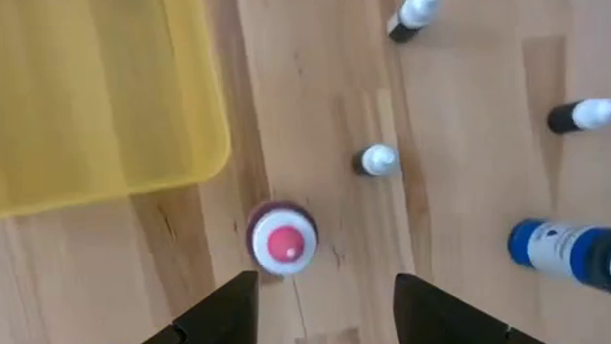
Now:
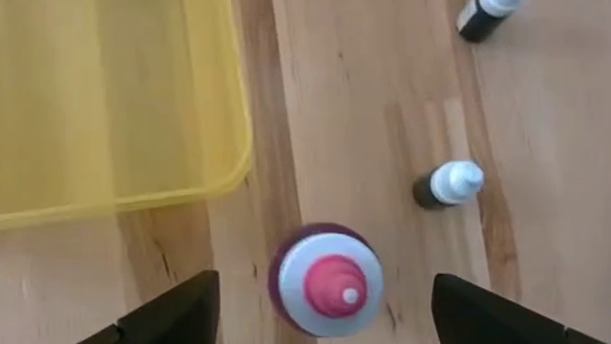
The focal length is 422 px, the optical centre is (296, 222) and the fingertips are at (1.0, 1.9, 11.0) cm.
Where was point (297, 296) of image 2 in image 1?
[264, 252]
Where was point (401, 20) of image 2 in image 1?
[343, 25]
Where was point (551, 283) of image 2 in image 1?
[454, 229]
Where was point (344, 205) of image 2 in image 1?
[300, 175]
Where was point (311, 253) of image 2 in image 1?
[272, 226]
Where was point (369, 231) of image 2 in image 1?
[319, 194]
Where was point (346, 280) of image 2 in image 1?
[297, 241]
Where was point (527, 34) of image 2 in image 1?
[442, 35]
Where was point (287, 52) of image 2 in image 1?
[253, 55]
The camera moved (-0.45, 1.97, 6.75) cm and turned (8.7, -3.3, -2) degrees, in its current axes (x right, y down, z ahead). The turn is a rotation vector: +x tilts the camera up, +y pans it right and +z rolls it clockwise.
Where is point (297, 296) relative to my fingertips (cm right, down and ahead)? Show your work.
Same point in image 1: (264, 252)
Lens distortion: small, but the parallax is too slight for a reliable depth
Depth ≈ 10.8 cm
Right of the camera = (x − centre x) × depth / focal length = (297 − 296) × 10.8 / 422 = 0.0 cm
Down from the camera = (y − centre y) × depth / focal length = (296 − 222) × 10.8 / 422 = 1.9 cm
From the fingertips = (right, down, depth) − fingertips = (0.0, 1.9, 10.8) − (1.0, 1.9, 11.0) = (-1.0, 0.0, -0.2) cm
Between the fingers? yes
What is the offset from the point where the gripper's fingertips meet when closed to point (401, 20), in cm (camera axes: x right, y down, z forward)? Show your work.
Same point in image 1: (343, 25)
Lens distortion: small
Corrected for the turn = (343, 25) rotated by (-8.7, 3.3, 2) degrees = (370, 99)
Disparity in y = 99 − 20 = 79 px
Pixels from centre = 99 − 222 = -123 px
Depth = (focal length × move down − pixels from centre × move ahead) / disparity = (422 × 1.97 − (-123) × 6.75) / 79 = (831.34 − (-830.25)) / 79 = 1661.59 / 79 = 21.0 cm
Right of the camera ≈ 5.3 cm
Down from the camera ≈ -10.2 cm
From the fingertips = (right, down, depth) − fingertips = (5.3, -10.2, 21.0) − (1.0, 1.9, 11.0) = (4.3, -12.1, 10.0) cm
Between the fingers? no
